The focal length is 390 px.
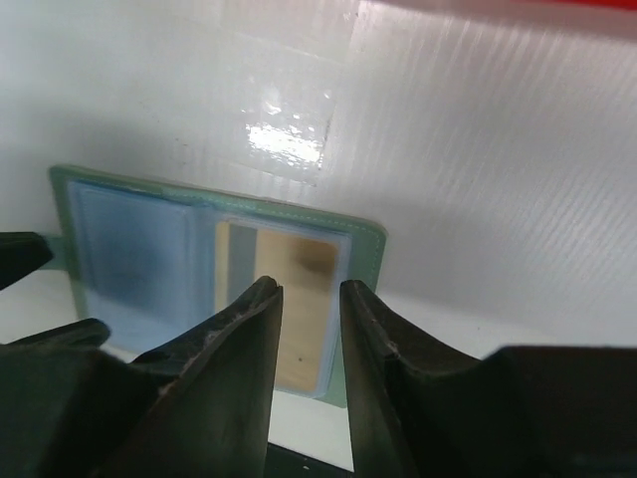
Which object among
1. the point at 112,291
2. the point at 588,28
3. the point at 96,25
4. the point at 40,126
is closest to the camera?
the point at 588,28

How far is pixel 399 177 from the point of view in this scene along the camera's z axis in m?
0.151

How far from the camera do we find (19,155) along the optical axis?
18.0cm

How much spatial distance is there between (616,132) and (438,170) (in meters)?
0.059

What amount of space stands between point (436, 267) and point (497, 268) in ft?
0.079

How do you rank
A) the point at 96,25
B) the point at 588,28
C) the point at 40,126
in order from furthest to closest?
1. the point at 40,126
2. the point at 96,25
3. the point at 588,28

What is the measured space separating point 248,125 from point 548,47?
0.107m

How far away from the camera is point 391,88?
0.138 meters

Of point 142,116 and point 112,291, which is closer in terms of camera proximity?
point 142,116

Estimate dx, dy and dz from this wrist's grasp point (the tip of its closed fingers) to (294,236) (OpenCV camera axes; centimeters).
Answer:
(-0.7, -1.8, 1.9)

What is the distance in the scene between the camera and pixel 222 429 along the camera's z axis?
0.212 ft

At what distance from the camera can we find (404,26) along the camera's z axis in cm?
12.9

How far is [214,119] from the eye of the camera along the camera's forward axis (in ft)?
0.509

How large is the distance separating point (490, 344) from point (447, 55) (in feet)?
0.405

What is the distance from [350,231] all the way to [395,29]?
0.250 feet

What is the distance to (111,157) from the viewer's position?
0.172 meters

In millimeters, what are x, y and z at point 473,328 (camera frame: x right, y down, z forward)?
(70, 41, 174)

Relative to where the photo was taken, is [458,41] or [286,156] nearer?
[458,41]

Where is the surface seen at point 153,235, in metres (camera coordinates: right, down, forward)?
(-0.075, 0.000, 0.181)

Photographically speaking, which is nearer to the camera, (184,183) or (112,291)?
(184,183)

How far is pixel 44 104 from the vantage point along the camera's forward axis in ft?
0.545

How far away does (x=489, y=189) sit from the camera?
146 mm

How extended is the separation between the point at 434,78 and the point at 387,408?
11.3cm

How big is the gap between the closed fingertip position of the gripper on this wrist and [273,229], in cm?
3.3

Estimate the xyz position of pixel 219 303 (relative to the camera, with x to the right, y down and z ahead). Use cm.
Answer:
(-4.7, 3.3, 19.2)

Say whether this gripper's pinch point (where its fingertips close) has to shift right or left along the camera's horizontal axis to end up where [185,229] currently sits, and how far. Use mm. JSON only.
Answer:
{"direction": "left", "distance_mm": 56}

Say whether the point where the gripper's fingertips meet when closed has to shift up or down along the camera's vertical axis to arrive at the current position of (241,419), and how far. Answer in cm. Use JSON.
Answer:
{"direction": "down", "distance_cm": 1.9}
